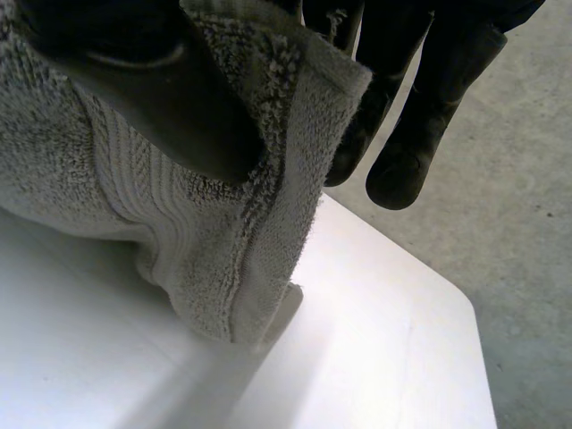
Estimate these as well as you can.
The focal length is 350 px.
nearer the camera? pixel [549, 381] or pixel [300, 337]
Pretty sure it's pixel [300, 337].
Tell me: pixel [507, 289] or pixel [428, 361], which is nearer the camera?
Looks like pixel [428, 361].
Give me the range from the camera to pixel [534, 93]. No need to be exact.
Maybe 577mm.
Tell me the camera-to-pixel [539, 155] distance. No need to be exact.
I'd say 597mm.
